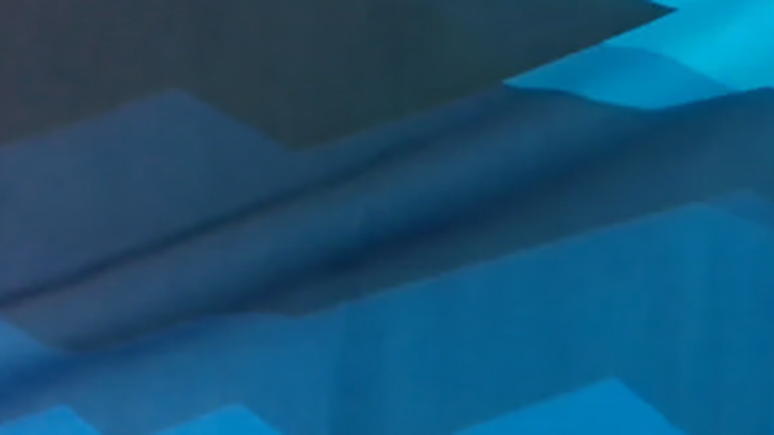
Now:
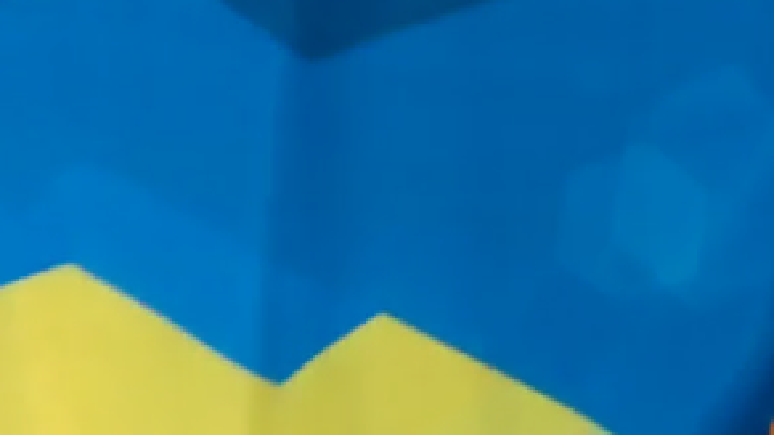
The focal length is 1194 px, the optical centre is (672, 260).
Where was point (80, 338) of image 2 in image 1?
out of view
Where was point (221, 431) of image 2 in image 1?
out of view
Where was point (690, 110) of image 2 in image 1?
out of view
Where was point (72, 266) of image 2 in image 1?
out of view
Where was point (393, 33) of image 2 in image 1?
out of view
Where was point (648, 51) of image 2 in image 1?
out of view
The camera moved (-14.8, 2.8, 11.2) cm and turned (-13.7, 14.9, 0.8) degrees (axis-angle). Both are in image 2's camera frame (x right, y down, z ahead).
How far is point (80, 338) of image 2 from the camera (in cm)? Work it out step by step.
Match in image 1: out of view, so can't triangulate
Estimated depth ~ 30.1 cm
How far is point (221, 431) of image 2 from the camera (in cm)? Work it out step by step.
Match in image 1: out of view, so can't triangulate
Estimated depth ~ 31.6 cm
